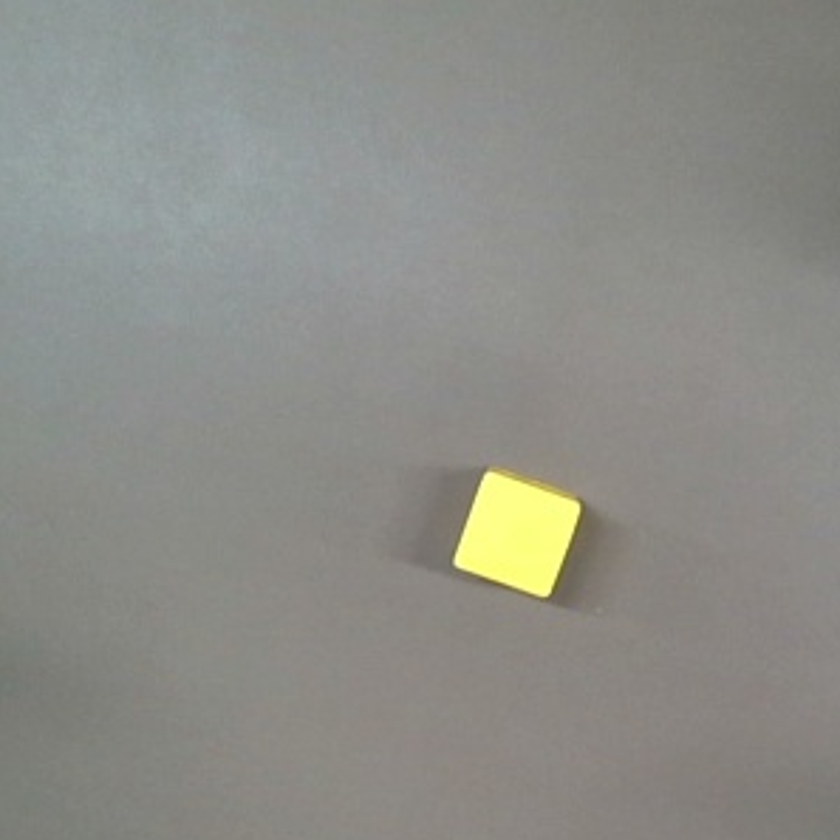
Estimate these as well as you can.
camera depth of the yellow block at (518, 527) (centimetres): 52.4
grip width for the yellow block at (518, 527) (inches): 1.9
